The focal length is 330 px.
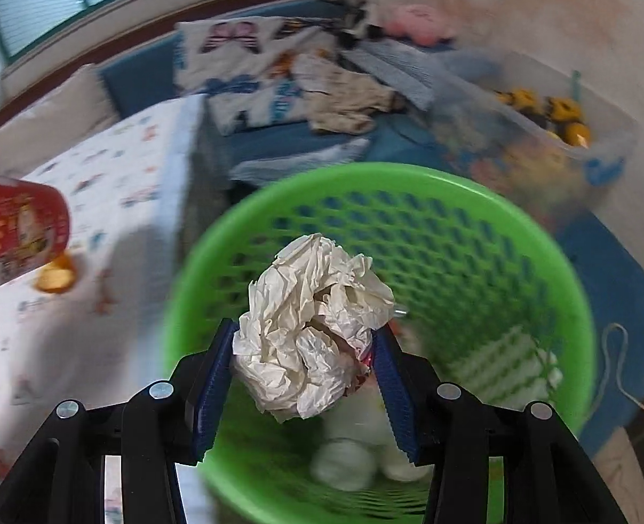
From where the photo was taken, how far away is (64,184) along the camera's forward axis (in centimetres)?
36.6

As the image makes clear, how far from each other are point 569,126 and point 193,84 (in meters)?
1.10

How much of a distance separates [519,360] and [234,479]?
0.22 m

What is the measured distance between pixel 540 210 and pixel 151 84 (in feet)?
4.13

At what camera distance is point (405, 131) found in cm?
84.4

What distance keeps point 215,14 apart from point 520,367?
5.186ft

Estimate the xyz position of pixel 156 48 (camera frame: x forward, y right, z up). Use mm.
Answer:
(905, -597, 777)

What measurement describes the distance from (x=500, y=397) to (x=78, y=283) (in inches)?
14.83

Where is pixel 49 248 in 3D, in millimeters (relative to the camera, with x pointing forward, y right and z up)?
(148, -164, 6)

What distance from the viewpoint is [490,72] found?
66.5 centimetres

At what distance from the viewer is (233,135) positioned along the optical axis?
0.96m

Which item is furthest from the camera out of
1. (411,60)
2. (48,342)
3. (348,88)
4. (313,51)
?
(313,51)

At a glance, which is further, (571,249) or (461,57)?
(461,57)

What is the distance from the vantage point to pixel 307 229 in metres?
0.28

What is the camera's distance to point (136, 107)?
3.290ft

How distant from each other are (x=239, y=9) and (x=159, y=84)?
1.668ft

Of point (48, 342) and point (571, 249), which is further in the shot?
point (571, 249)

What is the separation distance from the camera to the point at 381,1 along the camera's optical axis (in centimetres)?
83.3

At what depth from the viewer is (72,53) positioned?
1.17m

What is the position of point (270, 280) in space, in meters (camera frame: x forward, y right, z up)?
(0.109, -0.017, -0.006)

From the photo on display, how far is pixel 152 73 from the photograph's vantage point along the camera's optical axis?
0.95m

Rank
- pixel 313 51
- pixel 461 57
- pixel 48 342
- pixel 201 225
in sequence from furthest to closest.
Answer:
pixel 313 51 → pixel 461 57 → pixel 201 225 → pixel 48 342

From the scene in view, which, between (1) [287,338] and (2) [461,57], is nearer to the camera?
(1) [287,338]
